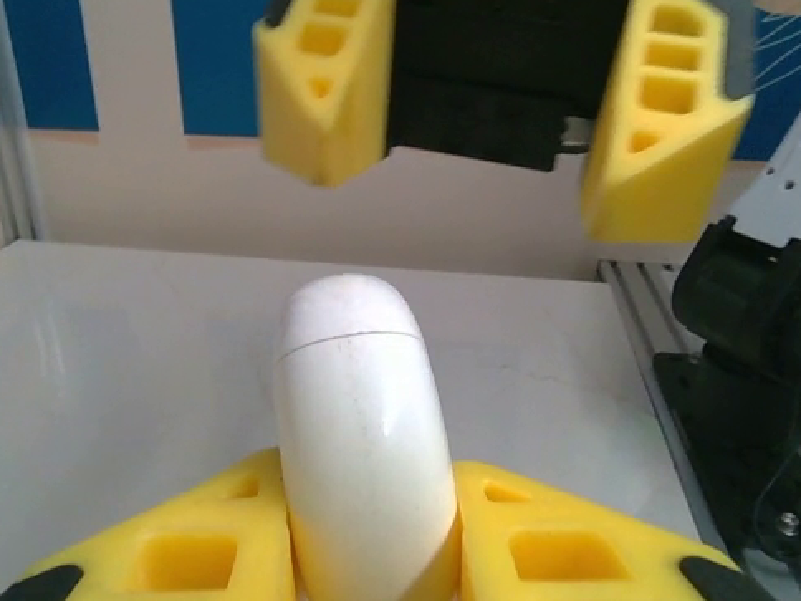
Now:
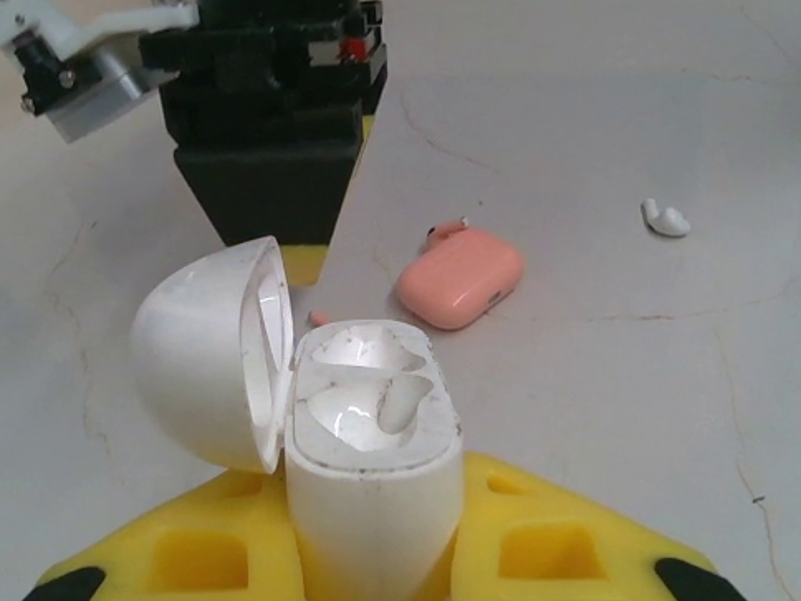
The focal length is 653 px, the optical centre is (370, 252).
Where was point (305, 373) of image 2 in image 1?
moved
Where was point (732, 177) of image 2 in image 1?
[545, 477]
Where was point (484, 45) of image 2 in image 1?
hidden
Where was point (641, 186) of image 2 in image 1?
hidden
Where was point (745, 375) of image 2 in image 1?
out of view
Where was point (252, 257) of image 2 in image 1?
out of view
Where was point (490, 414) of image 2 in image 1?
out of view
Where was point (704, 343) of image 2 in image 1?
out of view
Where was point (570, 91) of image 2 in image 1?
hidden
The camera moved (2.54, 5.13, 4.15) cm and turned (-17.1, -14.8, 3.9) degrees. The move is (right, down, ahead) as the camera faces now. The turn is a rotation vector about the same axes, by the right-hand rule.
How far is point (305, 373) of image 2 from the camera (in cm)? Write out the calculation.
Match in image 1: it moved, so can't triangulate
Estimated depth ≈ 8.4 cm
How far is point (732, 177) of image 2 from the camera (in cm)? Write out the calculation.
Match in image 1: (545, 477)
Lens distortion: small
Without the rotation = (545, 477) rotated by (17.1, 14.8, -3.9) degrees = (738, 267)
Shift in y = 267 - 177 = 90 px
Pixels from centre = 267 - 252 = 15 px
Depth = (focal length * move down - pixels from centre * move ahead) / shift = (653 * 5.13 - 15 * 4.15) / 90 = (3349.89 - 62.25) / 90 = 3287.64 / 90 = 36.5 cm
